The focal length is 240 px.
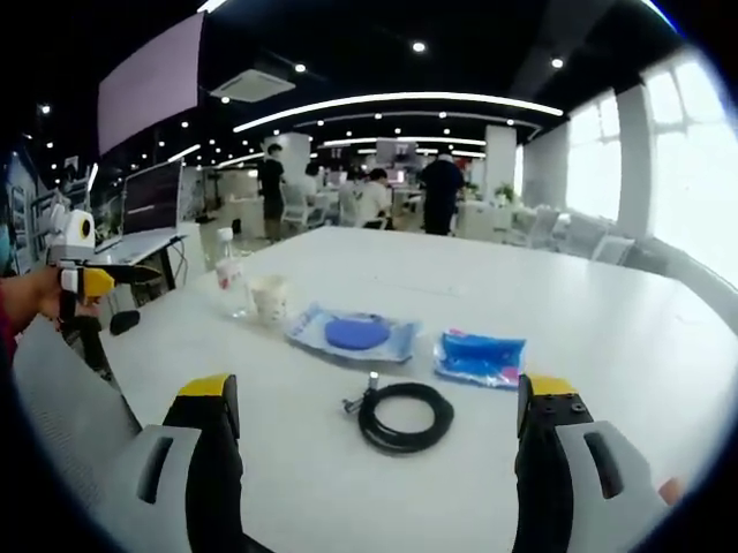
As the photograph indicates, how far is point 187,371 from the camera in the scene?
0.275 meters

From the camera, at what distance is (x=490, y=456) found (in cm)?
18.2

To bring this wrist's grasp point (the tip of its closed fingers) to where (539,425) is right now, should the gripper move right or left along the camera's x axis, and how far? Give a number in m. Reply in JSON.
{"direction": "right", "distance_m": 0.048}

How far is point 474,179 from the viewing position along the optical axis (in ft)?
17.129

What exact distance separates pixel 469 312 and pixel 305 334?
1.063 ft

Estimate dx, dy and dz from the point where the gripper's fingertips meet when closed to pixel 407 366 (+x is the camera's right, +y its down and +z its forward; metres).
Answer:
(0.036, 0.083, 0.206)

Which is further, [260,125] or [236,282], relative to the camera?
[260,125]

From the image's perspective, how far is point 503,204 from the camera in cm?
293.9

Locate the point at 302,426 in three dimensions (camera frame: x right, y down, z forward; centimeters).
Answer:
(-8.2, 17.7, 22.9)

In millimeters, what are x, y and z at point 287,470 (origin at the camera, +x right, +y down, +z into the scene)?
(-87, 199, 171)

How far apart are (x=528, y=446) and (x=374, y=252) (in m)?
0.808

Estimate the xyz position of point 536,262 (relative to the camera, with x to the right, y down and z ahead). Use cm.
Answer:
(62.3, -3.5, 79.4)

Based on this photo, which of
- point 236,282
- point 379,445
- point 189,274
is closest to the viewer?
point 379,445

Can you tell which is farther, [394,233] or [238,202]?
[238,202]

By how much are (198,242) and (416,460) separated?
7.326ft

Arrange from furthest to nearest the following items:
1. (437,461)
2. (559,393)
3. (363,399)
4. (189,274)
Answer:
1. (189,274)
2. (363,399)
3. (437,461)
4. (559,393)

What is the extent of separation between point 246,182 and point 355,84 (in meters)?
3.276

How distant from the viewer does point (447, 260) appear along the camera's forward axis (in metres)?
0.784

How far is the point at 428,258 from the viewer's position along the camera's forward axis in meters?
0.803

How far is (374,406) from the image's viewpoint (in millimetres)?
254

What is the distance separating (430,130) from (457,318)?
6.174 m

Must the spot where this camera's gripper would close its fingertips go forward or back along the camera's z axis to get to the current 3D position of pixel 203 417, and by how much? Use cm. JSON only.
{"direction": "back", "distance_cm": 7.0}

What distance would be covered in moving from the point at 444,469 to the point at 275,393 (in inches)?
8.85

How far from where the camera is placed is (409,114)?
462.2cm

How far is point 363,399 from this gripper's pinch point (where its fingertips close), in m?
0.166

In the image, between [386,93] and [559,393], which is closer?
[559,393]

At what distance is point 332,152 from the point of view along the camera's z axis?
11.143 ft
